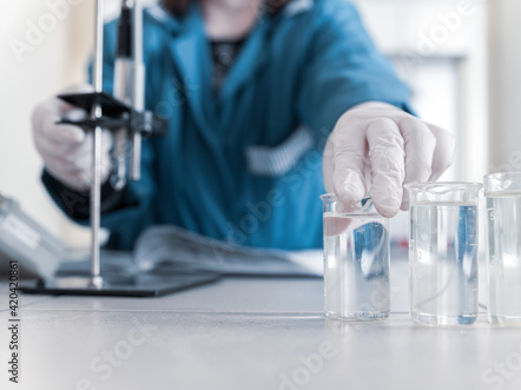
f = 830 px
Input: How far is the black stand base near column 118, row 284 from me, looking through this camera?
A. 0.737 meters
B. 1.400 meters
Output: A
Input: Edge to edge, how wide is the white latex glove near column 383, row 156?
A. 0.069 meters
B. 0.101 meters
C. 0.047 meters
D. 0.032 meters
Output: B
